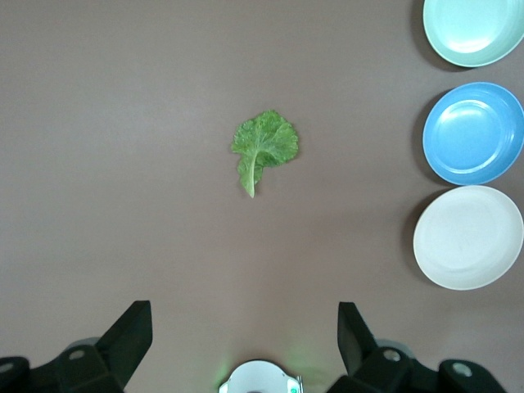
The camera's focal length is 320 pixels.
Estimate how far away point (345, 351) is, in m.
0.135
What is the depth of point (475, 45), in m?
0.595
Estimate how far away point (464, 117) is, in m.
0.618
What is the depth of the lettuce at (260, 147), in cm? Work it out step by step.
True size ~ 13.8 cm
Opposite edges: (237, 170), (287, 121)
Apparent size = sqrt((287 - 237)**2 + (170 - 121)**2) = 70 px
Depth = focal length * true size / apparent size = 320 * 13.8 / 70 = 63.1 cm
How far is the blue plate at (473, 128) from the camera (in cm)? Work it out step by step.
True size ~ 19.6 cm
Opposite edges: (473, 83), (473, 184)
Apparent size = 184 - 83 = 101 px
Depth = focal length * true size / apparent size = 320 * 19.6 / 101 = 62.1 cm
